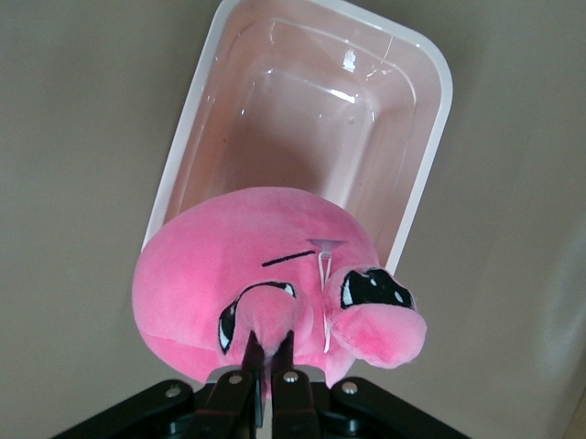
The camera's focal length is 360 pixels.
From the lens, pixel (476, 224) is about 0.492 m away.
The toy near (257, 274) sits 0.216 m from the camera.
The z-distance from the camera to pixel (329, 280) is 0.202 m.
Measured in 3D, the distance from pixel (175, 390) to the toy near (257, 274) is 0.110 m.
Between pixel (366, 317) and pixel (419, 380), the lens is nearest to pixel (366, 317).
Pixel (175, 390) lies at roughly 0.109 m from the camera.
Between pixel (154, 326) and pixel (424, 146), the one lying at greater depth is pixel (424, 146).
